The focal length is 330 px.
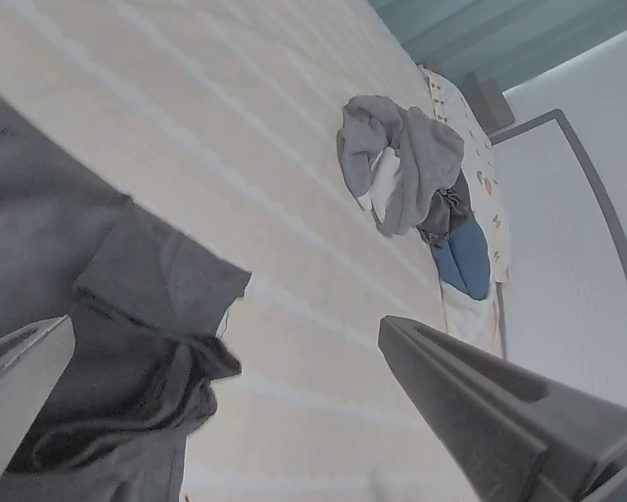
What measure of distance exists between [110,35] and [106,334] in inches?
8.85

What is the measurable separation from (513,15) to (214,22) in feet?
5.132

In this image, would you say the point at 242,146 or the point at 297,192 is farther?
the point at 297,192

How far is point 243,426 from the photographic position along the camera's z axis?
0.801 ft

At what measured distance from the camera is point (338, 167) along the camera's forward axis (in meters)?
0.432

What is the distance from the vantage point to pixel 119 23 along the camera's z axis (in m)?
0.200

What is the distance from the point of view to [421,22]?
1301 millimetres

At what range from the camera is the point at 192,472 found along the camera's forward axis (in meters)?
0.204

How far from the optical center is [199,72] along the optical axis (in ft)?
0.873

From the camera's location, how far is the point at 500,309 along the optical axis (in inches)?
42.31

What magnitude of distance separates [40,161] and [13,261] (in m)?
0.055

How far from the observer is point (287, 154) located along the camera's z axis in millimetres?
348

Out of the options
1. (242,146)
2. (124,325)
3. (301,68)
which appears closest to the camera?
(124,325)

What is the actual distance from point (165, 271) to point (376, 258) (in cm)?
31.7

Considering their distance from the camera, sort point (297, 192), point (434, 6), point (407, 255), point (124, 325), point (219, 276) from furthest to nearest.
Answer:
point (434, 6), point (407, 255), point (297, 192), point (219, 276), point (124, 325)

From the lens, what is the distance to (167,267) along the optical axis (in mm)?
198

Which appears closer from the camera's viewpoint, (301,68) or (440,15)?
(301,68)

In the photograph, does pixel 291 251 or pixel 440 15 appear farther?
pixel 440 15

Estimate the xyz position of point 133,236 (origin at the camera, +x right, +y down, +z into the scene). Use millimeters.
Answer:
(-105, -5, 182)

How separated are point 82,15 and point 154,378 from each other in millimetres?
269

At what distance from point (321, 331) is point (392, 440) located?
0.661 ft

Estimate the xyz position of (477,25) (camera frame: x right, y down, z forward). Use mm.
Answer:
(809, -945, 1275)

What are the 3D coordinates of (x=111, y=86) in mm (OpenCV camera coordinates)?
(-144, -116, 191)
